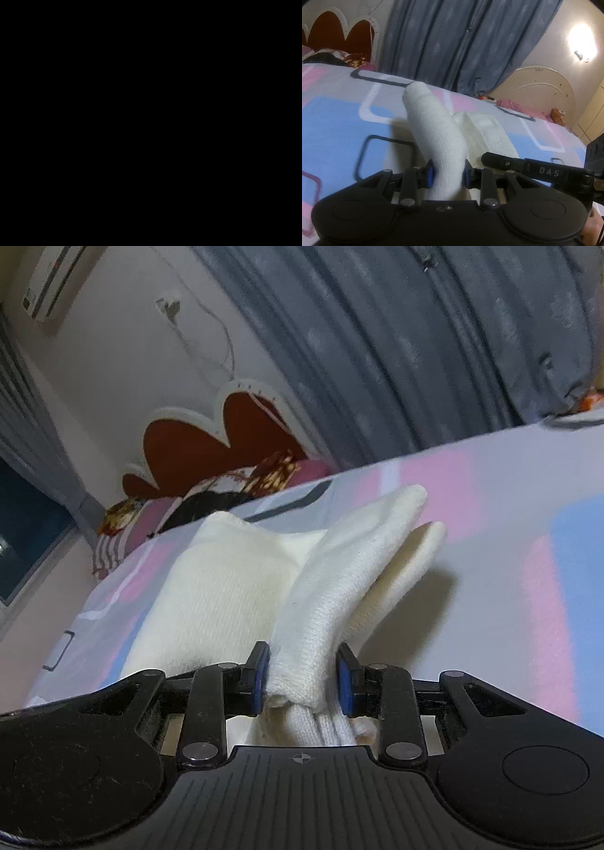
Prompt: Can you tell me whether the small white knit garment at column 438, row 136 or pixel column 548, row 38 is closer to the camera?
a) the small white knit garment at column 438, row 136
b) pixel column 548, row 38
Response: a

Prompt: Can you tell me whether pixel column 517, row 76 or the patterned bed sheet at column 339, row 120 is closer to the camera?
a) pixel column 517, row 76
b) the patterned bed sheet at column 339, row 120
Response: b

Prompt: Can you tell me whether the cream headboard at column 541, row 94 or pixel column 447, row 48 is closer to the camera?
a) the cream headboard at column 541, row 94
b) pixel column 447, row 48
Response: b

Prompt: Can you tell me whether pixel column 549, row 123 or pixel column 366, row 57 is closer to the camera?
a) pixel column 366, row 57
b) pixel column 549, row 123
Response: b

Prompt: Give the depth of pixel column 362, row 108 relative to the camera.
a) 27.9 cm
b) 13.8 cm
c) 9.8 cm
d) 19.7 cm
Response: a

